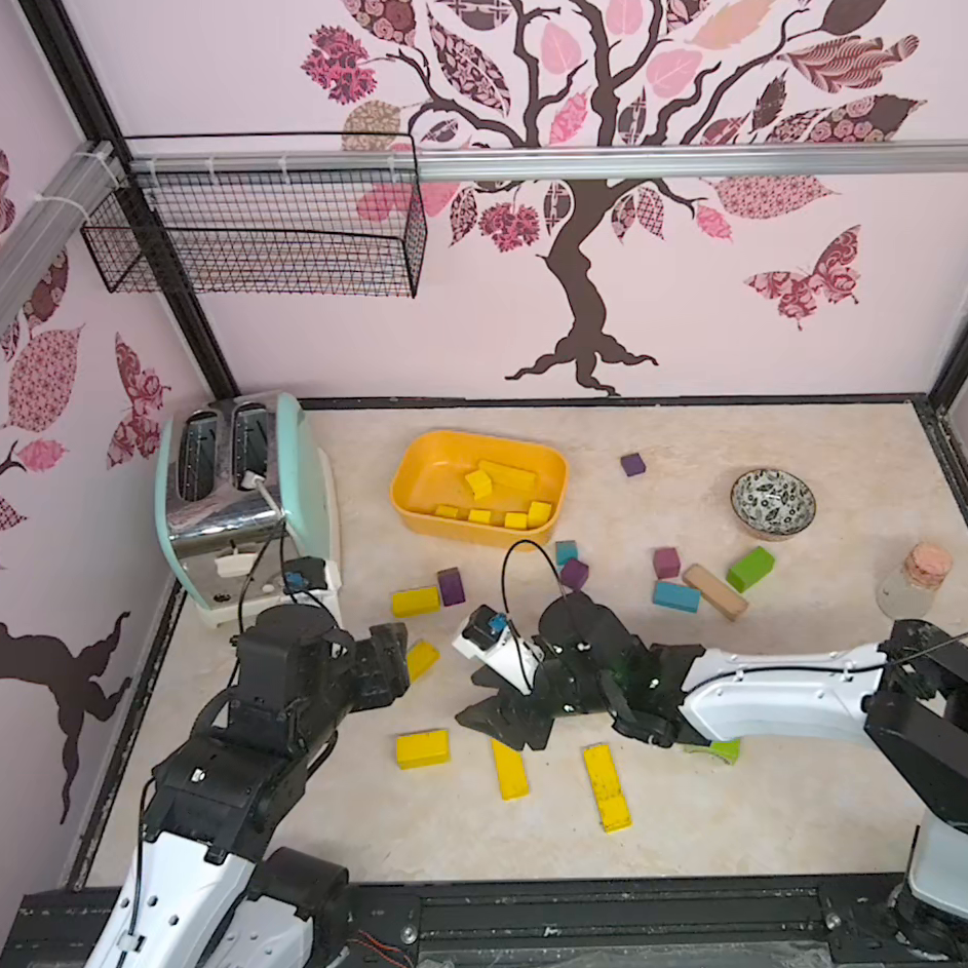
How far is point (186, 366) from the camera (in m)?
1.14
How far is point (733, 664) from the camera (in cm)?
61.1
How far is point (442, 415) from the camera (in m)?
1.23
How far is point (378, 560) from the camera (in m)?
1.05
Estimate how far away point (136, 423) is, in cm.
99.9
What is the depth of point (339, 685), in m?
0.63
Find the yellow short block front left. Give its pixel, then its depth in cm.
(423, 749), 85.5 cm
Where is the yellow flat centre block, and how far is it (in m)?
(507, 480), 1.116 m
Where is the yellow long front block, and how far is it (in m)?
(599, 758), 0.859 m
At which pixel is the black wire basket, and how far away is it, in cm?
(255, 236), 123.6 cm
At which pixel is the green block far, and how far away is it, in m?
(756, 568), 1.026 m
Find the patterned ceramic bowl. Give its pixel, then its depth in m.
(768, 502), 1.089 m
